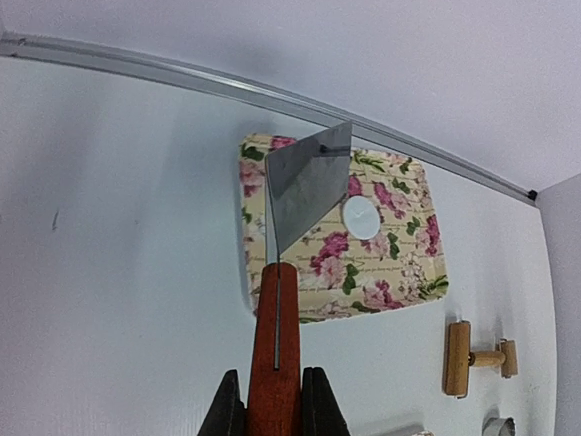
For the spatula at 276,328 and the raised rail at 214,78, which is farther from the camera?

the raised rail

Tell me the distance between the round white dumpling wrapper at 361,217 and the spatula at 276,328.

roughly 33.1 cm

At what distance from the camera does the wooden double-ended roller at 469,358 appear?

roughly 42.3 cm

